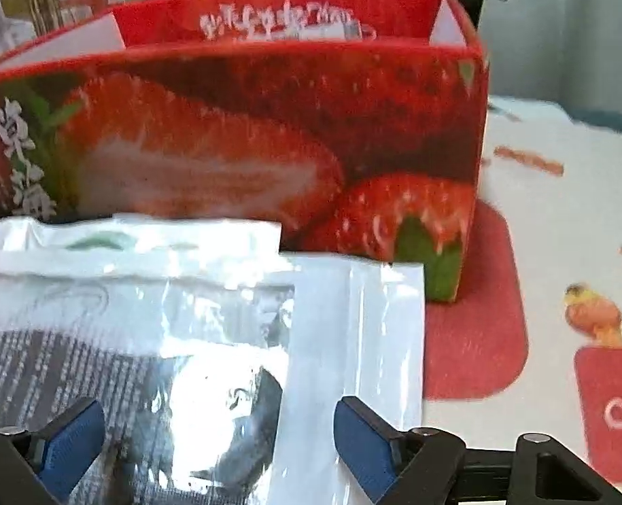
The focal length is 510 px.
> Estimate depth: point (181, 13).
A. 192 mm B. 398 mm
B.
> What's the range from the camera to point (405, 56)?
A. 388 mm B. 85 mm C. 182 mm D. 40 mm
C.
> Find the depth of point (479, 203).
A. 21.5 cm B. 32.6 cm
B.
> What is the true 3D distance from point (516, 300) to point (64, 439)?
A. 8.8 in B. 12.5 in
A.
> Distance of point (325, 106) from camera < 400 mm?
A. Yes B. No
A.
